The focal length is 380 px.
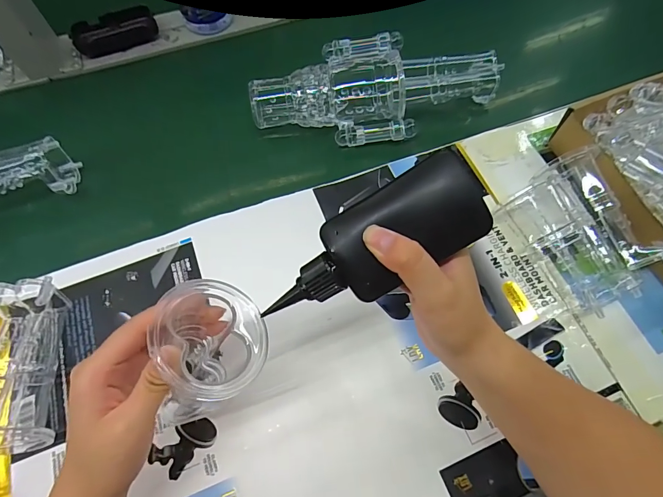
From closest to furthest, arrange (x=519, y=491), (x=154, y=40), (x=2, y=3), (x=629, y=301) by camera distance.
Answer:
(x=519, y=491) → (x=629, y=301) → (x=2, y=3) → (x=154, y=40)

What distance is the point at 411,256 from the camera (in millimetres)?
203

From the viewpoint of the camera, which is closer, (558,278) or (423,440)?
(423,440)

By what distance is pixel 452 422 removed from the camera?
328 millimetres

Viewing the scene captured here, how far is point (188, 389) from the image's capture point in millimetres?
204

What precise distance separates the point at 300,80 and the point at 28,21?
348 mm

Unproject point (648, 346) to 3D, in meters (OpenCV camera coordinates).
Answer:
(0.297, 0.092, 0.351)

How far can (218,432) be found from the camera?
0.324 meters

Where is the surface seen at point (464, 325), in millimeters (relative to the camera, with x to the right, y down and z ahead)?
(78, 45, 221)

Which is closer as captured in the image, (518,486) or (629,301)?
(518,486)

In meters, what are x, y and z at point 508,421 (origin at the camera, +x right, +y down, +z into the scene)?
(0.124, 0.122, 0.266)

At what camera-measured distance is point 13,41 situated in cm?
47.1

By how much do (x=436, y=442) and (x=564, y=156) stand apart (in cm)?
30.5

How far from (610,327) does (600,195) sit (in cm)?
12.8

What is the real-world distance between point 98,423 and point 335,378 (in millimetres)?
180

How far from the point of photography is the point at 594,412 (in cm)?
25.5

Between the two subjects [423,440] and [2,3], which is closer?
[423,440]

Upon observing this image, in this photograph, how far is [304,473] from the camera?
1.004ft

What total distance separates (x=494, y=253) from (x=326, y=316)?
18.9 centimetres

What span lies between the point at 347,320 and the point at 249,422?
0.124 m

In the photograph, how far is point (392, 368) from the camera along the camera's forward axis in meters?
0.347

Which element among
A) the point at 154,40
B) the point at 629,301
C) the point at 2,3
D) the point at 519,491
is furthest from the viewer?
the point at 154,40

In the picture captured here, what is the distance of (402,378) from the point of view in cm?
34.3
